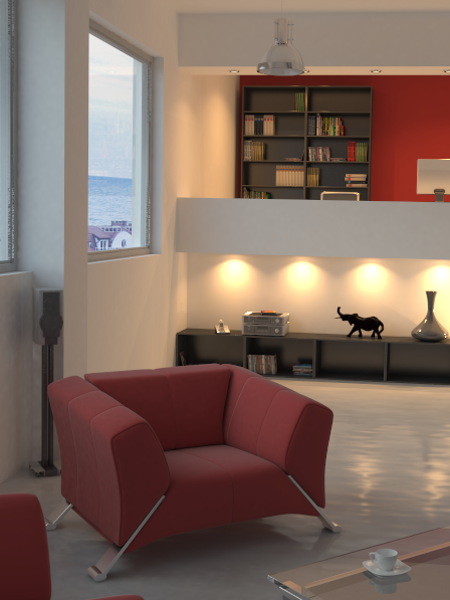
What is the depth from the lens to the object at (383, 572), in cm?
324.1
